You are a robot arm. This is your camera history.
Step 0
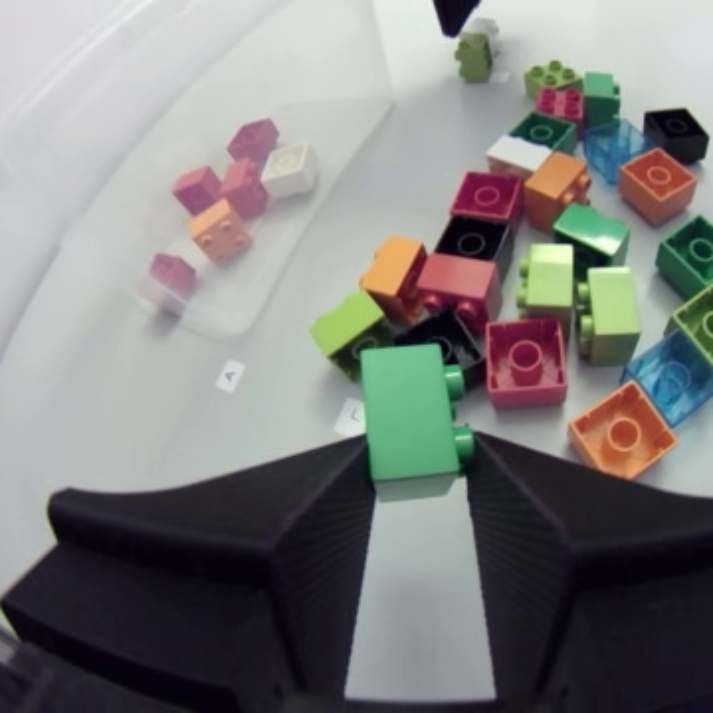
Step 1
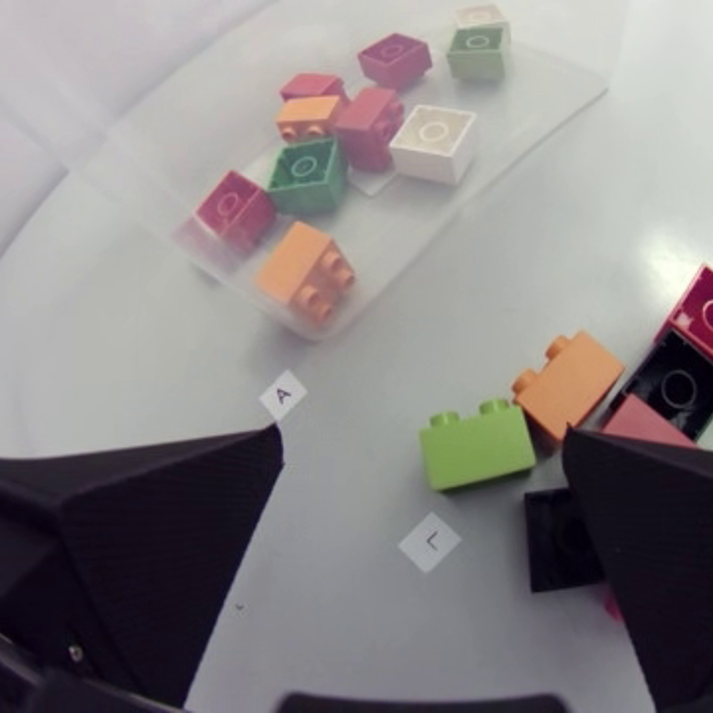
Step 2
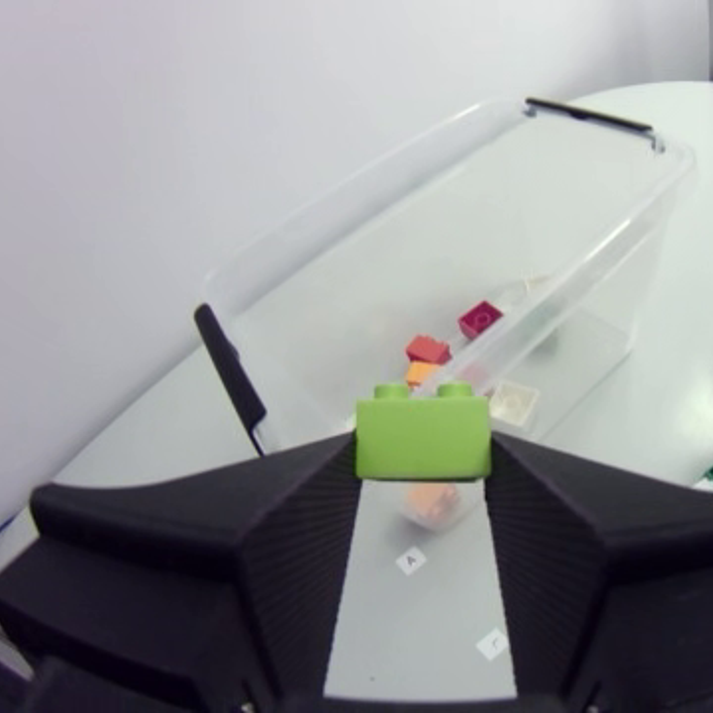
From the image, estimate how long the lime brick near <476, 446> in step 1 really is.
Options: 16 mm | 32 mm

32 mm

